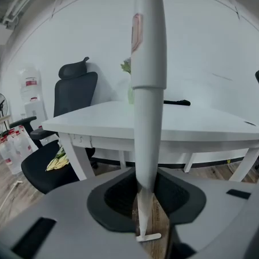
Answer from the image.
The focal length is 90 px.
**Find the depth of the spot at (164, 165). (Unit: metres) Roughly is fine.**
0.93

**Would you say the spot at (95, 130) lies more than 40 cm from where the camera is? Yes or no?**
No.

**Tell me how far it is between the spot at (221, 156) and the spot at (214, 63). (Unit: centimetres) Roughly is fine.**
111

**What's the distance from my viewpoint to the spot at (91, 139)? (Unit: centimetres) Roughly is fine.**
21

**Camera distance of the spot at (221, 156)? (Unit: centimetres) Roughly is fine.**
72

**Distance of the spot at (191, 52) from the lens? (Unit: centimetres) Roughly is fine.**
44

